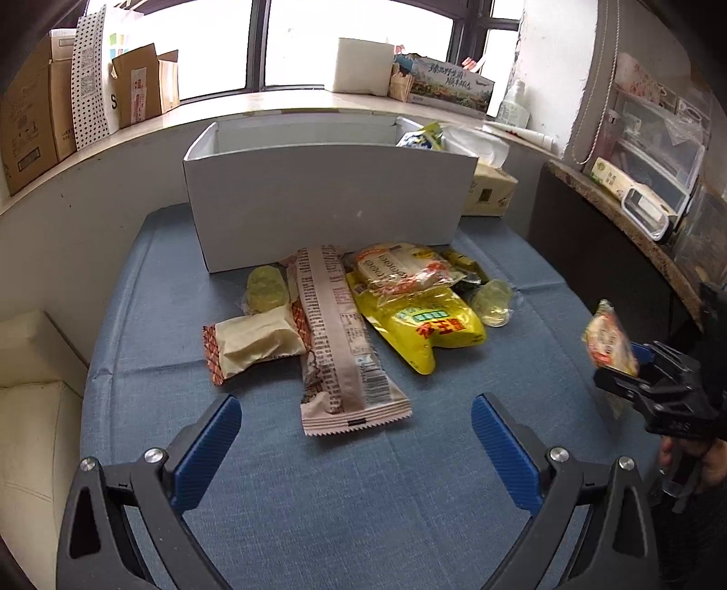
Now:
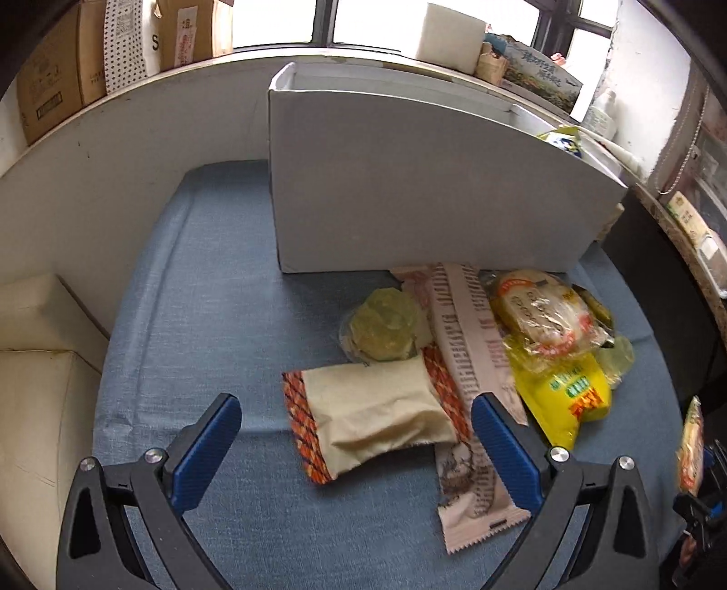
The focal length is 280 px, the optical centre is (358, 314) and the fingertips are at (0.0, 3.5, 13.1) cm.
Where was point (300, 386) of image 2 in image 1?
[213, 332]
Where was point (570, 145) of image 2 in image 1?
[419, 138]
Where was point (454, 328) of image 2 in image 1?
[309, 284]
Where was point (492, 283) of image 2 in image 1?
[354, 256]
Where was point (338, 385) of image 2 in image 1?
[232, 325]
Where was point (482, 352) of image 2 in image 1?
[328, 295]
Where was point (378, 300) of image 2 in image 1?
[257, 274]
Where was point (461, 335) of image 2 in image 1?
[313, 287]
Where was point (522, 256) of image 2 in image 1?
[392, 234]
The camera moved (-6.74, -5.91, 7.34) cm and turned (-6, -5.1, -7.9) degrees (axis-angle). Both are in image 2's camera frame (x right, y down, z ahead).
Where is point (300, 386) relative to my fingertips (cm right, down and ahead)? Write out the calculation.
Match in image 1: (213, 332)
Lens distortion: large, but it has little effect on this depth
Without the rotation = (213, 332) rotated by (6, 5.1, 7.9) degrees = (244, 285)
Shift in y = 285 - 386 = -101 px
Pixels from centre = 285 - 314 = -29 px
Depth = (focal length × move down - pixels from centre × move ahead) / shift = (280 × (-5.91) - (-29) × 7.34) / (-101) = (-1654.8 - (-212.86)) / (-101) = -1441.94 / (-101) = 14.3 cm
Right of the camera ≈ -3.1 cm
Down from the camera ≈ 3.8 cm
Offset = (right, down, depth) - fingertips = (-3.1, 3.8, 14.3) - (0.0, 3.5, 13.1) = (-3.1, 0.3, 1.2) cm
Would the fingertips close on that exact spot? maybe
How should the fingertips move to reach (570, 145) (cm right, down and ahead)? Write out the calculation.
Match in image 1: (419, 138)
Lens distortion: too large to triangulate
Depth ≈ 15.5 cm
Right of the camera ≈ 18.4 cm
Down from the camera ≈ -14.8 cm
Offset = (right, down, depth) - fingertips = (18.4, -14.8, 15.5) - (0.0, 3.5, 13.1) = (18.4, -18.3, 2.4) cm
Would the fingertips close on that exact spot? no
